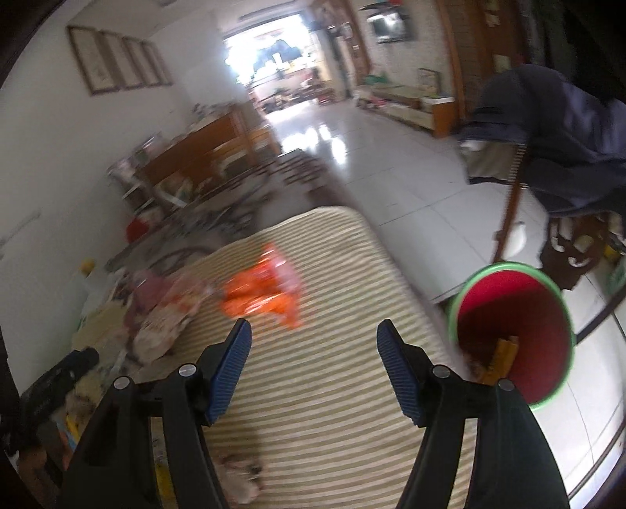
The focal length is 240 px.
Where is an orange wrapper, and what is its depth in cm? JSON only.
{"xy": [266, 298], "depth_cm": 28.4}
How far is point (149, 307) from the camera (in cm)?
34.7
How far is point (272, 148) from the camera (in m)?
1.87
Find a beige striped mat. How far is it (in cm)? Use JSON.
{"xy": [333, 392], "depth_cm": 22.1}
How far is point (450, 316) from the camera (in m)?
0.30
